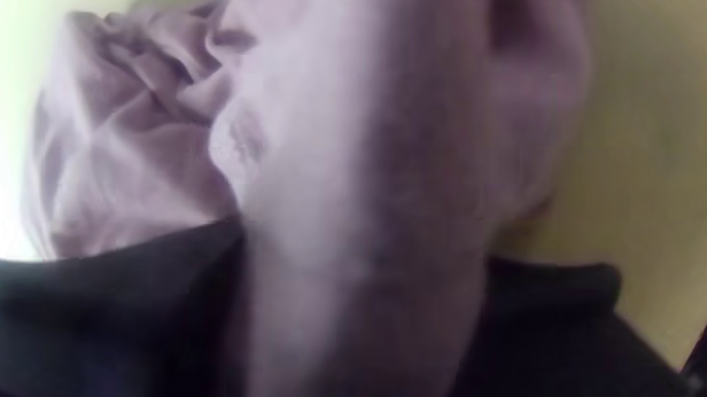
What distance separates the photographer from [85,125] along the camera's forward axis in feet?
0.36

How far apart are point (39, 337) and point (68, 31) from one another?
0.13 meters

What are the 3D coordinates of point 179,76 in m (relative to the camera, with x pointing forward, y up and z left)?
(0.109, 0.037, 0.054)

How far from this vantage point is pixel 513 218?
0.10 meters

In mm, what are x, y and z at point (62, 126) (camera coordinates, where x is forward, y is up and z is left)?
(116, 22, 107)

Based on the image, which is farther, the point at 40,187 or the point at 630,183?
the point at 40,187

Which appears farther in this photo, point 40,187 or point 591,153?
point 40,187

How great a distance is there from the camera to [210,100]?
0.342 feet

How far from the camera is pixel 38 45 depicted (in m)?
0.20

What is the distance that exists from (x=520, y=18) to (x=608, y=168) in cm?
5.0

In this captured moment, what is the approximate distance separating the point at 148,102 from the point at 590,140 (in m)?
0.13

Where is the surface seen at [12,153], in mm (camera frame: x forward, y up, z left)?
(208, 19, 247)

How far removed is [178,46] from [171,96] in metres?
0.02

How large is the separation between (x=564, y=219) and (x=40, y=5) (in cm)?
35.8

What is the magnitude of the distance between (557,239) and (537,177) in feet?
0.07

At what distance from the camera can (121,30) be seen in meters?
0.11

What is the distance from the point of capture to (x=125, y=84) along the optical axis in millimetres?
109

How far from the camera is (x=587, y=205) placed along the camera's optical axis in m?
0.10

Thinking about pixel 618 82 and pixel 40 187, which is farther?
pixel 40 187

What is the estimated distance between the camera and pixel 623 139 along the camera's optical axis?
0.313 ft

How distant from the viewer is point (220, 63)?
10.4 centimetres
